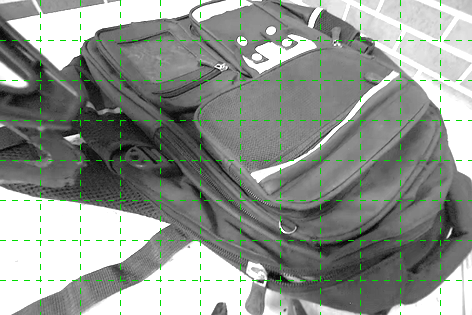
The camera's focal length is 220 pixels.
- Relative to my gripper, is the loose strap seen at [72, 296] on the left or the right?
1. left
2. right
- 1
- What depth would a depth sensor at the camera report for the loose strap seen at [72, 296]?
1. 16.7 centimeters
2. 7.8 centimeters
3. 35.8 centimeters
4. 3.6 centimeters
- 1
